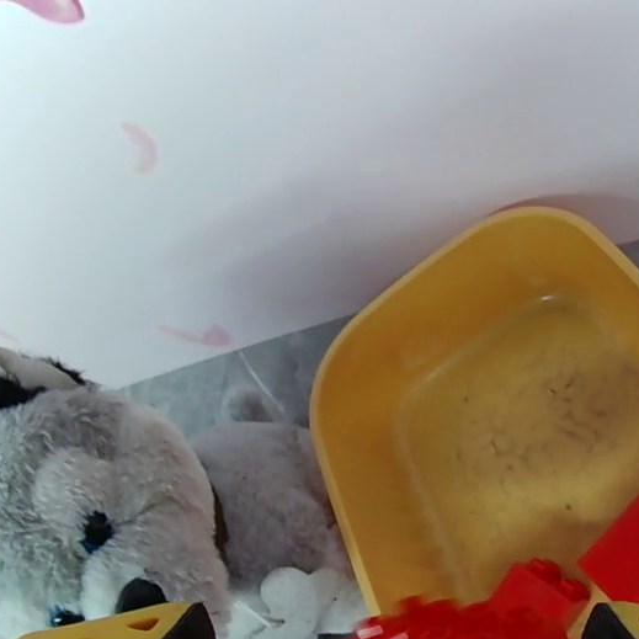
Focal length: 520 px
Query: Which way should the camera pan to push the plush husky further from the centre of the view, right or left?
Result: right
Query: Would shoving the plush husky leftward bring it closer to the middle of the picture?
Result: no
